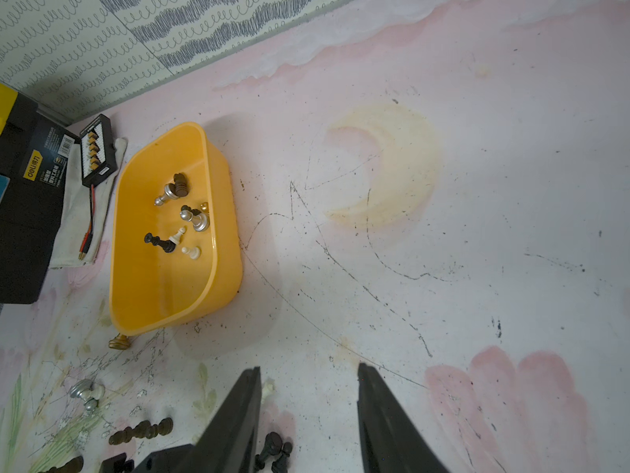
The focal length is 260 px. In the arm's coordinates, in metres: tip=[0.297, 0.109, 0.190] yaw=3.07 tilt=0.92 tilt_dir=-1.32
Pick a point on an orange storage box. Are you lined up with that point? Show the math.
Orange storage box: pixel (159, 295)
Spot straight below the gripper: (378, 361)
Error right in the image ≈ -0.290 m
Error up in the image ≈ 0.072 m
Image right, in the arm's axes = (cos(yaw), sin(yaw)) = (cos(3.07), sin(3.07)) = (-0.997, 0.072)
Image up, in the arm's axes = (-sin(yaw), cos(yaw)) = (-0.072, -0.997)
Move = error right * image right + error up * image up = -0.290 * (-0.997, 0.072) + 0.072 * (-0.072, -0.997) = (0.284, -0.093) m
Target = tip + move = (0.297, 0.109) + (0.284, -0.093) = (0.581, 0.016) m
Distance to move = sqrt(0.284^2 + (-0.093)^2) = 0.299 m
Lined up (within 0.02 m)? 0.299 >= 0.02, so no
